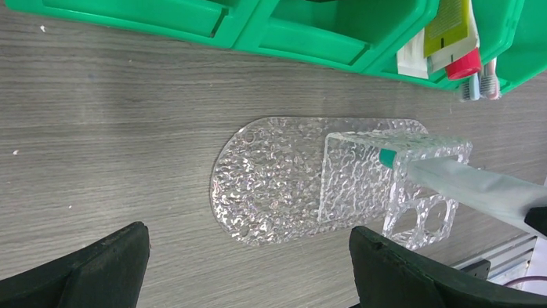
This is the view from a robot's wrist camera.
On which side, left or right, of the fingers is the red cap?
right
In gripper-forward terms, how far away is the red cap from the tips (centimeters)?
18.5 cm
